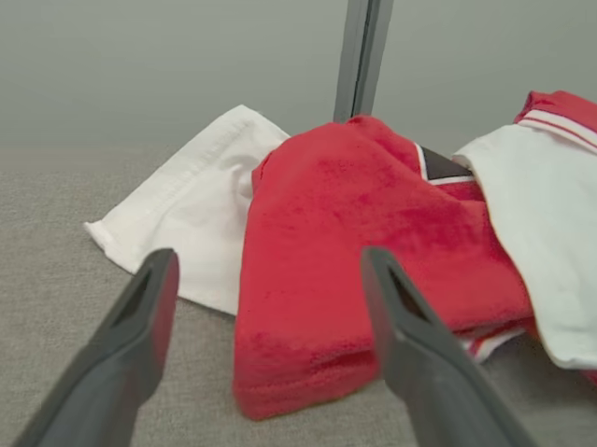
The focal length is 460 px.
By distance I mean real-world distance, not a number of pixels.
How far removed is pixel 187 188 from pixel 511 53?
2.091 ft

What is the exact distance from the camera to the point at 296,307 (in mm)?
175

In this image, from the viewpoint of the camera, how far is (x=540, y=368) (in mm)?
207

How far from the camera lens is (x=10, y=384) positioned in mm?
178

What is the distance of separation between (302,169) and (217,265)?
0.221 feet

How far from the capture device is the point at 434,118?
29.81 inches

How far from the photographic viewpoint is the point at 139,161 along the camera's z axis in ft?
1.132

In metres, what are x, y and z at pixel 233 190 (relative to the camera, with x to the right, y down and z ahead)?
(-0.037, -0.019, 0.260)

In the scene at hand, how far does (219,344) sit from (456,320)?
101mm

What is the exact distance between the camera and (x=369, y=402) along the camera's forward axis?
185mm

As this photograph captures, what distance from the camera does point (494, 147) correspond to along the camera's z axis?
0.781 feet

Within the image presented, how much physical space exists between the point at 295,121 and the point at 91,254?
1.628 feet

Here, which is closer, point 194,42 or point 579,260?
point 579,260

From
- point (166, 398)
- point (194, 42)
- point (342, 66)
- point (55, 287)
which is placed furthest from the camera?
point (342, 66)

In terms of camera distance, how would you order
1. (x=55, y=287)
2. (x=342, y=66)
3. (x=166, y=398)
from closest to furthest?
1. (x=166, y=398)
2. (x=55, y=287)
3. (x=342, y=66)

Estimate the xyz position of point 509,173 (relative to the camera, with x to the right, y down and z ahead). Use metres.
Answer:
(0.102, -0.025, 0.225)

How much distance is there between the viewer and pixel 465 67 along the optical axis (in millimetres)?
710

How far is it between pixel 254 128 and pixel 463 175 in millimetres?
116

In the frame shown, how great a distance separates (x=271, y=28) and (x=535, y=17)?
0.394 meters

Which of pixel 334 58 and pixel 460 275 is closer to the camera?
pixel 460 275

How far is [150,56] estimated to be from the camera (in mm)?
593

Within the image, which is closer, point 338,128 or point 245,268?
point 245,268

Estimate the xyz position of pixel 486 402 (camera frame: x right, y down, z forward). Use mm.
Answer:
(27, 26, 66)
